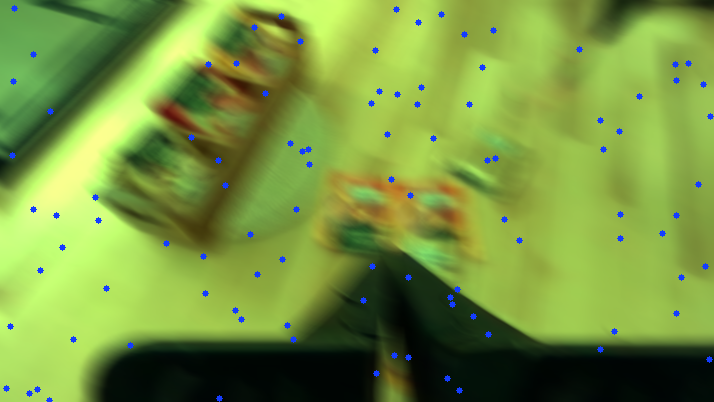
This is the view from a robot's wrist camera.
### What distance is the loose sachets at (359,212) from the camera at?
0.334 metres.

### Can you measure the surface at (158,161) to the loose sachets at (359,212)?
0.172 metres.

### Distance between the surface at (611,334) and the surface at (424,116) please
0.264 metres.

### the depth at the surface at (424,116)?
0.397 metres.

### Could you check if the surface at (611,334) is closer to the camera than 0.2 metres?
No.

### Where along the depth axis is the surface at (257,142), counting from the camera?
0.344 metres.

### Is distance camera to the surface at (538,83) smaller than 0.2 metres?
No.

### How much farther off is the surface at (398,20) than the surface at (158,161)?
0.191 metres.

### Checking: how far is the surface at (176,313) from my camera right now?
0.292 metres.

